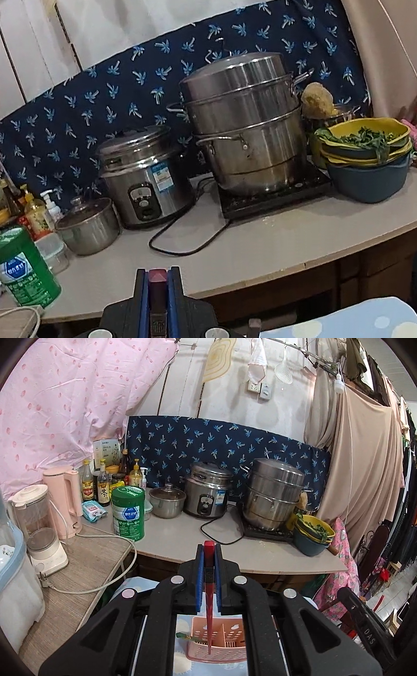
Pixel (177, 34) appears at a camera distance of 93.1 centimeters.
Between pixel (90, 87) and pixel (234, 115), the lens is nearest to pixel (234, 115).
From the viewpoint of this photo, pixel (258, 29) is 93.9 centimeters away.
